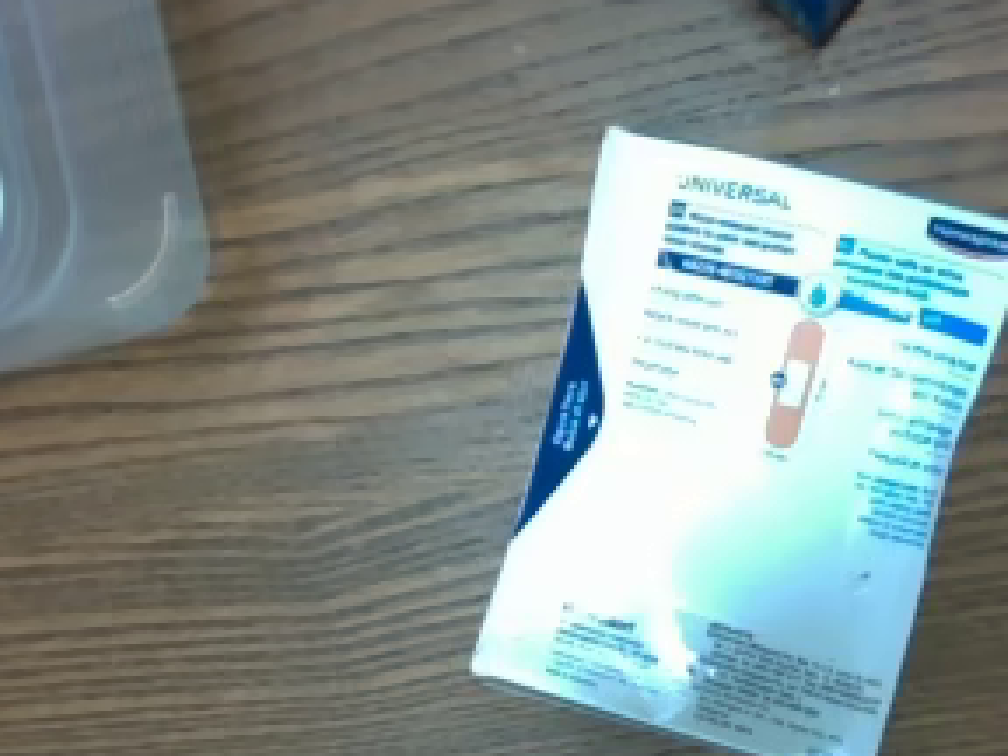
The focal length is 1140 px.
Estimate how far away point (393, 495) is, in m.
0.26
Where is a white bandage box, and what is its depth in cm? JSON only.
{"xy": [754, 439], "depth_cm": 21.0}
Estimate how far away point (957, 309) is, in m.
0.20
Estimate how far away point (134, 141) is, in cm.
23.2
